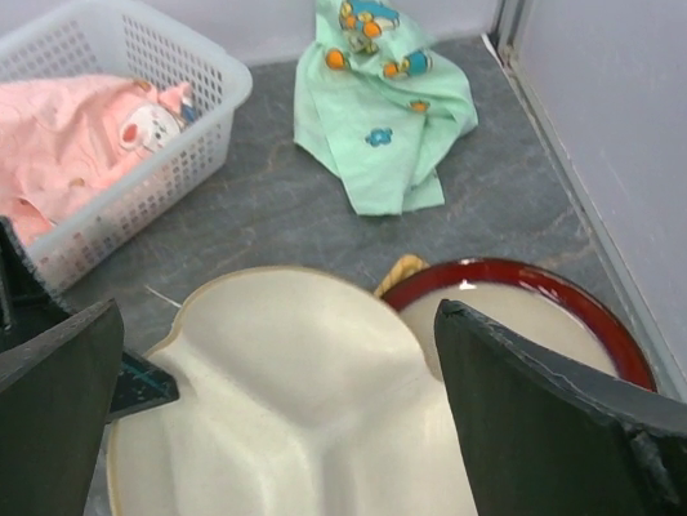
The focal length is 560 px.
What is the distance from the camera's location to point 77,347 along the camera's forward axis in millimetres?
111

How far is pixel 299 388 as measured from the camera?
31.6cm

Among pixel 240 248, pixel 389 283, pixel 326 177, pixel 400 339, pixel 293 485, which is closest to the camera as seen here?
pixel 293 485

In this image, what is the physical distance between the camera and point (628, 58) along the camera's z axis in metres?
0.501

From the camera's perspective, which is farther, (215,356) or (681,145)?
(681,145)

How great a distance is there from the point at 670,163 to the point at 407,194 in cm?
21.1

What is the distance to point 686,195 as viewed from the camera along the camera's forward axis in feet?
1.504

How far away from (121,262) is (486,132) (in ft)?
1.276

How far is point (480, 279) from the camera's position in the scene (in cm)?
44.2

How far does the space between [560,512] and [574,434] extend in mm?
14

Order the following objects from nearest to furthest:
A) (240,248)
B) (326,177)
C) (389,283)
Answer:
(389,283), (240,248), (326,177)

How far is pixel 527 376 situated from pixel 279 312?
0.813 ft

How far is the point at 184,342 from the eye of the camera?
0.293 metres

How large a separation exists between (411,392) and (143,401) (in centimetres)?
15.4

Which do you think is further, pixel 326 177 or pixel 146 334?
pixel 326 177

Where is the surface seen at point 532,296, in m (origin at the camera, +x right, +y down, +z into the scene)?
(0.140, 0.028, 0.433)

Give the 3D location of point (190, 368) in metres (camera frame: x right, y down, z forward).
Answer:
(-0.082, 0.059, 0.290)

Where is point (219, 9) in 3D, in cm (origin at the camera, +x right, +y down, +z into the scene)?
(-14.4, -28.8, 62.8)

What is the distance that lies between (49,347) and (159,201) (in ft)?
1.394

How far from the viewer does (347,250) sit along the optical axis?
0.512 meters

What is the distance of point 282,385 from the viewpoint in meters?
0.313

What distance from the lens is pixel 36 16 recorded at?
58.8 cm

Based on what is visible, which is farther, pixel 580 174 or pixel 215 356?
pixel 580 174
